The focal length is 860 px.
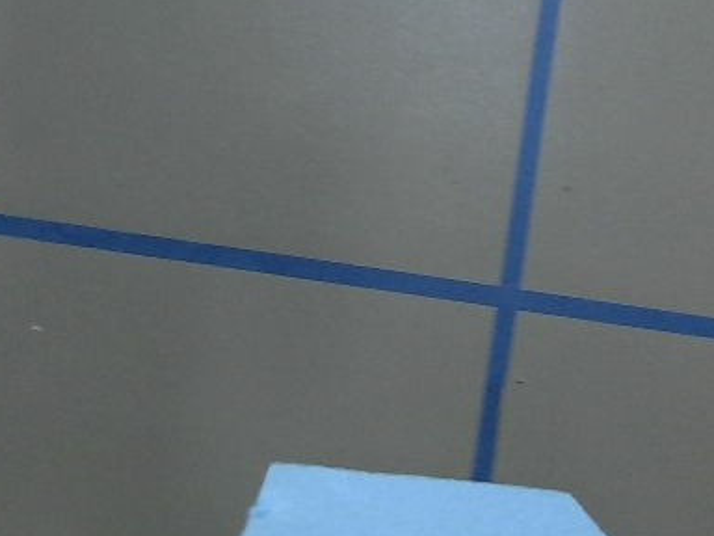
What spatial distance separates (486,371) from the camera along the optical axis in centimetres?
40.3

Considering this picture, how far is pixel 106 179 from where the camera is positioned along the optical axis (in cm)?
39.7

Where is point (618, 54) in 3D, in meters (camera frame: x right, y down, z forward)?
(0.129, -0.105, 0.427)

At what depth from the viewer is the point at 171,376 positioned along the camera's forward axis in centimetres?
39.0

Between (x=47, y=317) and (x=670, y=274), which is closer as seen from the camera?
(x=47, y=317)

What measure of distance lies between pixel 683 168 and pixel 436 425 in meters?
0.175

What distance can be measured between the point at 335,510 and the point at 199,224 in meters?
0.271

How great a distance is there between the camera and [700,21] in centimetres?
43.3

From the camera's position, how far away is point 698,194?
0.423 metres

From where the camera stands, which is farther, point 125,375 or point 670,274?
point 670,274

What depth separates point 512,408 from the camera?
15.83 inches

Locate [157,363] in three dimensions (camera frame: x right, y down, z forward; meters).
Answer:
(-0.091, 0.044, 0.390)

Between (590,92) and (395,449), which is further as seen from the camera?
(590,92)

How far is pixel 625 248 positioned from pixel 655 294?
26 mm

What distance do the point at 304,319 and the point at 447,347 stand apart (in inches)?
2.69

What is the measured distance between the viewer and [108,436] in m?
0.384

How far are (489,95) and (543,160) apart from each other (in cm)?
4.1

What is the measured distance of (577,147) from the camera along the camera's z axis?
1.377 ft

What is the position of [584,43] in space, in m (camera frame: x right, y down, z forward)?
(0.112, -0.111, 0.426)

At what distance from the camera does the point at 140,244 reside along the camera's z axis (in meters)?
0.395

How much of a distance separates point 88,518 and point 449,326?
0.185 meters
